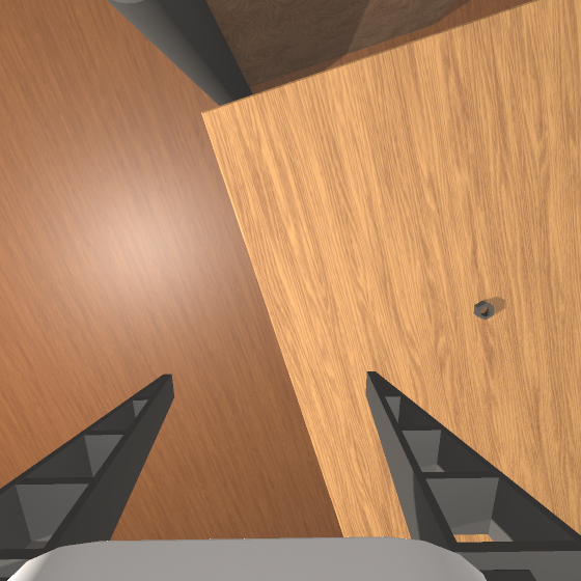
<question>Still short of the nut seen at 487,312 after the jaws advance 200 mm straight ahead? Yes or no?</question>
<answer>Yes.</answer>
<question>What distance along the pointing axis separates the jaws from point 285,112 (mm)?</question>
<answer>About 273 mm.</answer>
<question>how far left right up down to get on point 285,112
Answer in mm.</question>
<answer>7 mm to the right; 160 mm up.</answer>
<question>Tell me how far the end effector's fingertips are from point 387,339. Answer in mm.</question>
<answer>About 319 mm.</answer>
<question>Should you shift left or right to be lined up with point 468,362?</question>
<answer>Right.</answer>
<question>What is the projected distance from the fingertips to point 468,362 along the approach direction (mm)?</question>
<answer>About 269 mm.</answer>
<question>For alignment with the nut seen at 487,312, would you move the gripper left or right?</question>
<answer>Right.</answer>
